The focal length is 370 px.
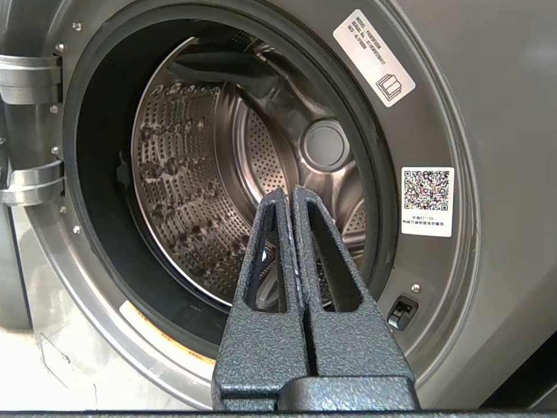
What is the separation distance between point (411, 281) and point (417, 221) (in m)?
0.059

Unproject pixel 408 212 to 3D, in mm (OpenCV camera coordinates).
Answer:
(108, 3, 318)

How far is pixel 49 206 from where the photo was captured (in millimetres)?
522

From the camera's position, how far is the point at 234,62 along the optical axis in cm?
46.3

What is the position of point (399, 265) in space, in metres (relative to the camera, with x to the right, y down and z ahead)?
(0.108, 0.051, 0.340)

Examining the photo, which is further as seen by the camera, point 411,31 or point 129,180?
point 129,180

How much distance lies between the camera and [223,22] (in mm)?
363

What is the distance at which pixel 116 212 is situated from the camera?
552mm

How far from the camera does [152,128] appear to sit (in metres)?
0.538

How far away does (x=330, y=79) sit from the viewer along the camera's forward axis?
0.329 metres

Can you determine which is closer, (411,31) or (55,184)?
(411,31)

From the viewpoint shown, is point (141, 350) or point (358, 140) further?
point (141, 350)

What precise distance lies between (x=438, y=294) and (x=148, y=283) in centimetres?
41.2

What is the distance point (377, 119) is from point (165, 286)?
0.409 metres

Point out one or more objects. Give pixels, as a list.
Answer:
- drum (233, 173)

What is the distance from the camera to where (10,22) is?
39.1 centimetres

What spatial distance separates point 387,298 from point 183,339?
0.304 metres

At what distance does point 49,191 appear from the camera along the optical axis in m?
0.506
